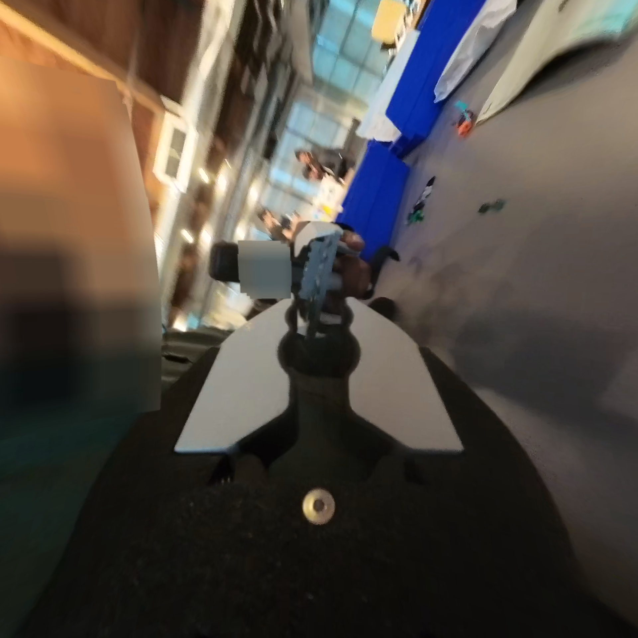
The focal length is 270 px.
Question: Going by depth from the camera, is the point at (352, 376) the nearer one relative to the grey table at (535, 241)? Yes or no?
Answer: Yes

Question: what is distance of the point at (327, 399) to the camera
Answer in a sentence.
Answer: The photo places the point at (327, 399) at a depth of 28.9 cm.

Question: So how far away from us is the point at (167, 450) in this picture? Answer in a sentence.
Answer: The camera is separated from the point at (167, 450) by 6.3 cm.

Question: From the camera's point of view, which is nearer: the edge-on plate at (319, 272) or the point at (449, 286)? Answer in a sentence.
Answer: Comparing how far the edge-on plate at (319, 272) and the point at (449, 286) are from the camera, the nearer is the edge-on plate at (319, 272).

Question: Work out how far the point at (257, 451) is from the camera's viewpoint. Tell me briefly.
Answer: The depth at the point at (257, 451) is 6.7 cm.

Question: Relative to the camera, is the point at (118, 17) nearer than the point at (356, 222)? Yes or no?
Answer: No

